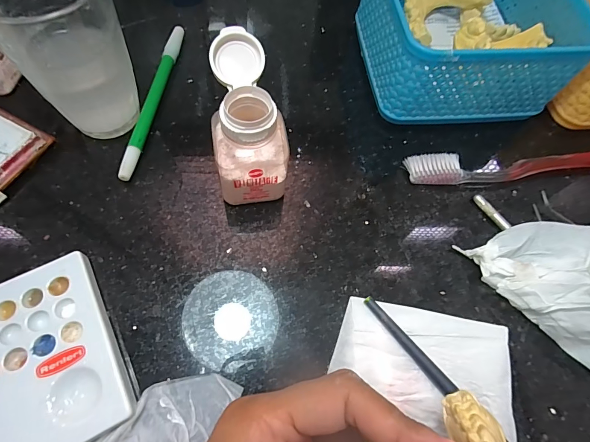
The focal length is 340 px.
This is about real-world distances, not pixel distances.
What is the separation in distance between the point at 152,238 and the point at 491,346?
202 mm

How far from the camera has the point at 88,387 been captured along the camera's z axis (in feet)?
0.520

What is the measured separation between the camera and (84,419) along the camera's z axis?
0.504ft

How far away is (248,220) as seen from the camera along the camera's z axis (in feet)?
0.709

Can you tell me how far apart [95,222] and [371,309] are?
0.572ft

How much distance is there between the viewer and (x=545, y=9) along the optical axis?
0.866 feet

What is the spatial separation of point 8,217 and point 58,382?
111 mm

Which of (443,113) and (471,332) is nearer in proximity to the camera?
(471,332)

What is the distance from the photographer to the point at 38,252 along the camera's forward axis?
19.3 cm

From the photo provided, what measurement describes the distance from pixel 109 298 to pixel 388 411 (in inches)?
6.05

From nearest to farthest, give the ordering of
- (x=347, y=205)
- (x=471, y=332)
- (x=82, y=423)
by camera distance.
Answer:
(x=82, y=423) < (x=471, y=332) < (x=347, y=205)

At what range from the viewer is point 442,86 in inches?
8.99

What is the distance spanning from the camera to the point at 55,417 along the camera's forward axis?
0.152 m

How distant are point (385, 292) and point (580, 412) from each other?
11.3 cm

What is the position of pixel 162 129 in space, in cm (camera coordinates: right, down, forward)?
(-9.6, -6.6, 24.0)

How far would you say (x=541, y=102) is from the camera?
254 mm

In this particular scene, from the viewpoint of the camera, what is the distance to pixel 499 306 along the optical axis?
20.8 cm

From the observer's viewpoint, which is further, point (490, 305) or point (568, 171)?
point (568, 171)

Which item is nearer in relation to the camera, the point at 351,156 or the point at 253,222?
the point at 253,222

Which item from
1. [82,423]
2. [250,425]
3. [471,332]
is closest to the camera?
[250,425]

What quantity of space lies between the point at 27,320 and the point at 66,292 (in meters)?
0.022

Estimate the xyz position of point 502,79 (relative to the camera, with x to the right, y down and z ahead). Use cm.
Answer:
(13.4, -9.2, 22.9)

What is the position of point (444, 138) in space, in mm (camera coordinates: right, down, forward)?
(109, -61, 258)
